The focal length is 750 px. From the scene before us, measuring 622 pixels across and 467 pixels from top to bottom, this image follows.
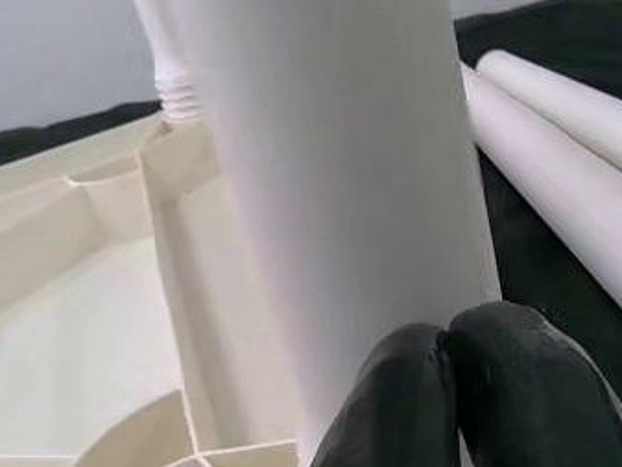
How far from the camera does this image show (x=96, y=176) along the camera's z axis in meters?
0.377

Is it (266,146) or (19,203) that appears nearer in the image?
(266,146)

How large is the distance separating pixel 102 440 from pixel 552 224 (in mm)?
178

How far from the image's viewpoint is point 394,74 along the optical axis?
0.289ft

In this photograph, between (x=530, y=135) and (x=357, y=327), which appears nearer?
(x=357, y=327)

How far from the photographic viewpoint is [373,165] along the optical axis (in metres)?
0.093

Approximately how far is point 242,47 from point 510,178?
24.5 centimetres

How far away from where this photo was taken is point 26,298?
335mm

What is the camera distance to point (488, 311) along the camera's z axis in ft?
0.277

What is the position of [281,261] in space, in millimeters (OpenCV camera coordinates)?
(-4, 4, 104)

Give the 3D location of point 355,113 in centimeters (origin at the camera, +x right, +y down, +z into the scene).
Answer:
(0.5, -1.4, 9.0)

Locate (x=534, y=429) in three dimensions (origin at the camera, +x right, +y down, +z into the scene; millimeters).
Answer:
(20, 17, 64)

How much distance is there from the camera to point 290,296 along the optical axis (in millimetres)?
106

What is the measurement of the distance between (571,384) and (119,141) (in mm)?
358

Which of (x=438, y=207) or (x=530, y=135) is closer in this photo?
(x=438, y=207)

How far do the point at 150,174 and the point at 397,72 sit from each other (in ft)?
0.931

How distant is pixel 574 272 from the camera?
0.254 meters

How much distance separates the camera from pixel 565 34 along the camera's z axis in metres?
0.459

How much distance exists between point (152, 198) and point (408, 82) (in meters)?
0.267

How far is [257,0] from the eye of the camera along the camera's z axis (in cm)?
8.7

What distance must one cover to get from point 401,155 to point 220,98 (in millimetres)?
24
